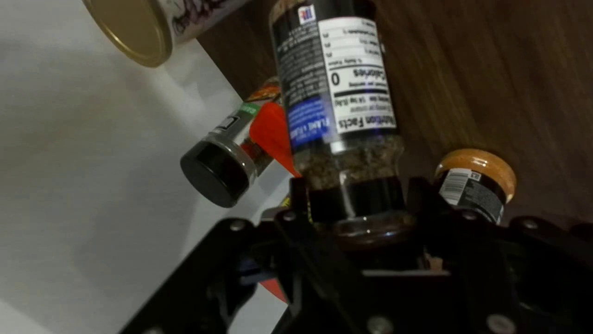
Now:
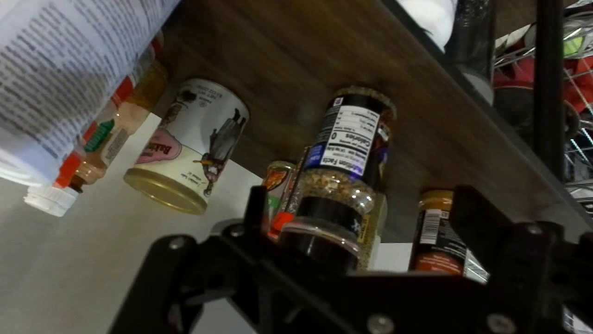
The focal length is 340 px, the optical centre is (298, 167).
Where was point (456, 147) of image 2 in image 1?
[530, 64]
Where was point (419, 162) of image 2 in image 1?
[465, 92]
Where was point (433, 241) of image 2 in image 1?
[455, 202]
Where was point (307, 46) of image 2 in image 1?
out of view
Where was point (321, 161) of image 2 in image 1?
moved
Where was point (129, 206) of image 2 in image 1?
[81, 92]
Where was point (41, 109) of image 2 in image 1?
out of view
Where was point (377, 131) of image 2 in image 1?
moved
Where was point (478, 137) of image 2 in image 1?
[574, 42]
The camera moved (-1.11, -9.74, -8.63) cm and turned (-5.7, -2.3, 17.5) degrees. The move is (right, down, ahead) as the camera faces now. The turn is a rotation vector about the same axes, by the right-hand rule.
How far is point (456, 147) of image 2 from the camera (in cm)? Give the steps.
In image 1: (530, 64)
Lens distortion: small
Without the rotation = (530, 64) rotated by (5.7, 2.3, -17.5) degrees = (511, -51)
Shift in y = -51 - 147 = -198 px
Pixels from centre = -51 - 167 = -218 px
Depth = (focal length * move down - pixels from centre * move ahead) / shift = (340 * (-9.74) - (-218) * (-8.63)) / (-198) = (-3311.6 - 1881.34) / (-198) = -5192.94 / (-198) = 26.2 cm
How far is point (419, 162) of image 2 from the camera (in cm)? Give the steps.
In image 1: (465, 92)
Lens distortion: small
Without the rotation = (465, 92) rotated by (5.7, 2.3, -17.5) degrees = (451, 2)
Shift in y = 2 - 162 = -160 px
Pixels from centre = 2 - 167 = -165 px
Depth = (focal length * move down - pixels from centre * move ahead) / shift = (340 * (-9.74) - (-165) * (-8.63)) / (-160) = (-3311.6 - 1423.95) / (-160) = -4735.55 / (-160) = 29.6 cm
